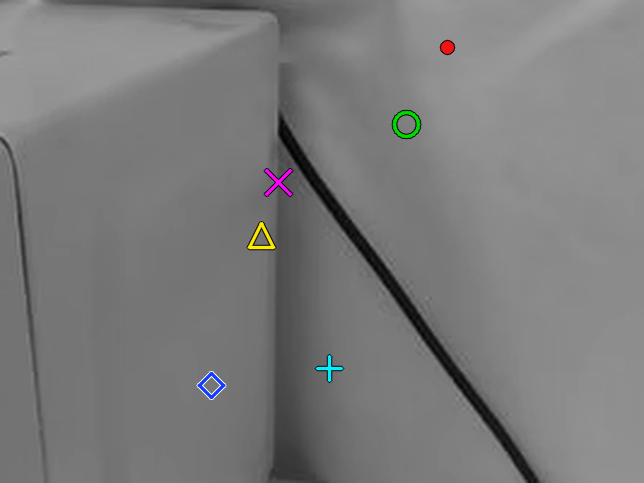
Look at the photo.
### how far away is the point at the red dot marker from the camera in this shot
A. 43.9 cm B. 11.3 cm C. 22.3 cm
A

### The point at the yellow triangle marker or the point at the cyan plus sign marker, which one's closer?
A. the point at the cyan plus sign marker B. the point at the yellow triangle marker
B

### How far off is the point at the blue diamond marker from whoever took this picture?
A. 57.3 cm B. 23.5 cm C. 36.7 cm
C

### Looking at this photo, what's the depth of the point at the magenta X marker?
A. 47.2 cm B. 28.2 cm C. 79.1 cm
A

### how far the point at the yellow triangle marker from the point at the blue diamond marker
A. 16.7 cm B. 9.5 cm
B

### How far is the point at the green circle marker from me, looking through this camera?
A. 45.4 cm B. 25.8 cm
A

